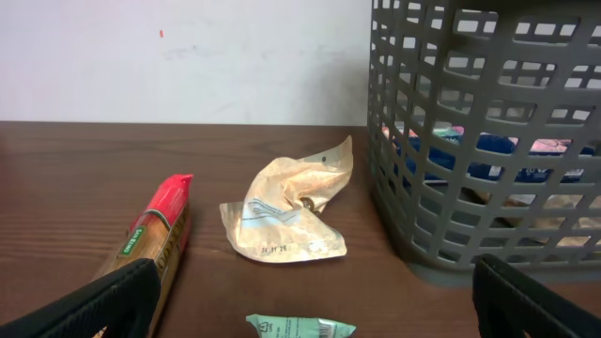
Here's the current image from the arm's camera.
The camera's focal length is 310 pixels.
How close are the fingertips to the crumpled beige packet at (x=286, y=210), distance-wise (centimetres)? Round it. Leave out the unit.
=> 23
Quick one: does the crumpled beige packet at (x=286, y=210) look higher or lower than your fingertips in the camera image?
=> higher
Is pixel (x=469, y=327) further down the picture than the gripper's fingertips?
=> yes
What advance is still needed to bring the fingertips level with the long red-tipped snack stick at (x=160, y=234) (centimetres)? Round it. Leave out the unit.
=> 14
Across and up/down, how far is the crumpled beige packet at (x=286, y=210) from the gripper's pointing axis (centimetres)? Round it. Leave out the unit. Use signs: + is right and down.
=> -2, 11
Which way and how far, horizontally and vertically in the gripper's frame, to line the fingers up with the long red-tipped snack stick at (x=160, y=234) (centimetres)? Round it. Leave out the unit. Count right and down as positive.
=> -12, 9
